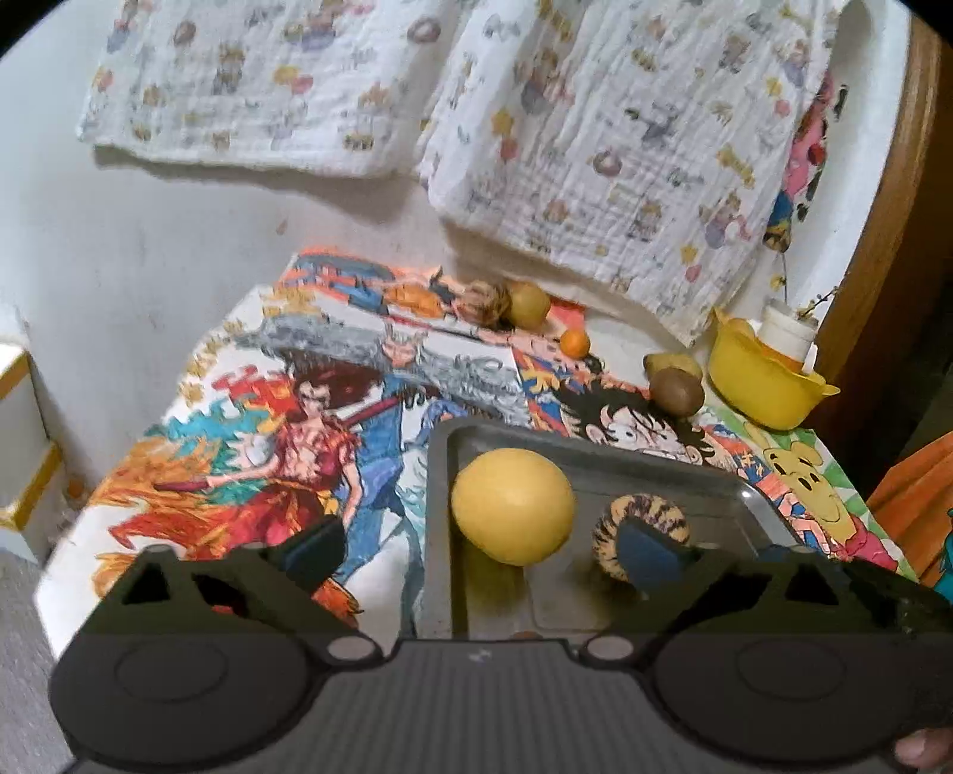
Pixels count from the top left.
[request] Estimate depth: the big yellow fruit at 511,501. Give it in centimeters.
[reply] 19
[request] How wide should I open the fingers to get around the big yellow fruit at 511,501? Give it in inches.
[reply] 2
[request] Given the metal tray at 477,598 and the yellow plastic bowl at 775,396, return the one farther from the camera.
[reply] yellow plastic bowl
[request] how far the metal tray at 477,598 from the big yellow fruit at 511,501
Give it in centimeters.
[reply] 5
